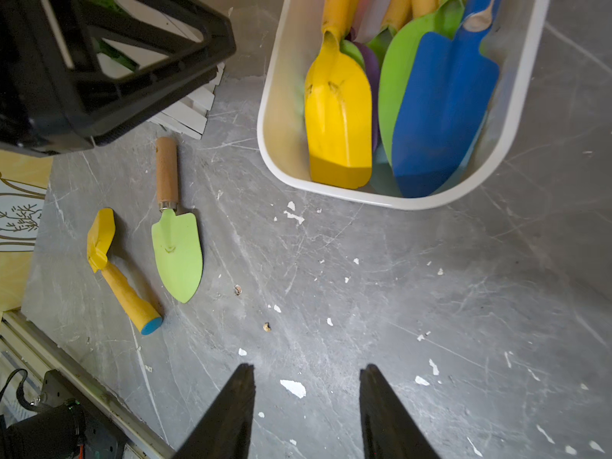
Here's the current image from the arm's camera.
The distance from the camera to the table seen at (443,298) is 20cm.
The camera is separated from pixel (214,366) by 28cm.
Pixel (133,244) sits 35cm from the camera.
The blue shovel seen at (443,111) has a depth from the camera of 17cm.
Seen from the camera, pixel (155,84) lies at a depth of 11cm.
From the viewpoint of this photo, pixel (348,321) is 22cm away.
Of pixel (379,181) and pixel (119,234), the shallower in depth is pixel (379,181).
